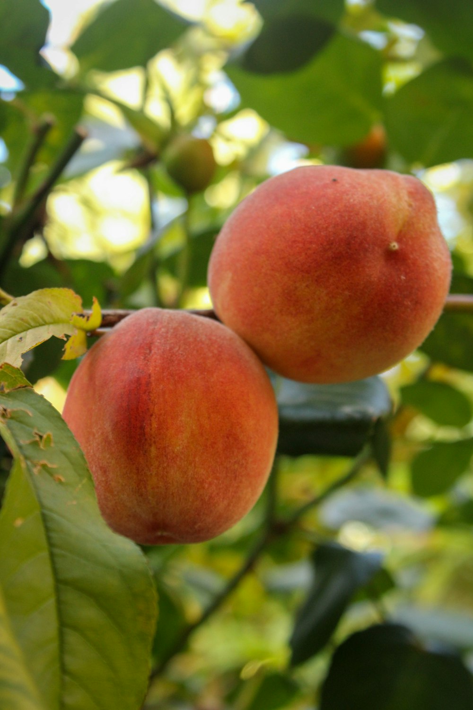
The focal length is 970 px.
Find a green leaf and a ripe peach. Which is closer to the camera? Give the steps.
Green leaf: at (319, 93), depth ≈ 42.2 cm
Ripe peach: at (332, 272), depth ≈ 28.3 cm
Compare the depths: 28.3 < 42.2
Answer: ripe peach
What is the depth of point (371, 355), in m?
0.290
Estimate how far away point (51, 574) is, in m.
0.249
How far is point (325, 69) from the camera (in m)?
0.418
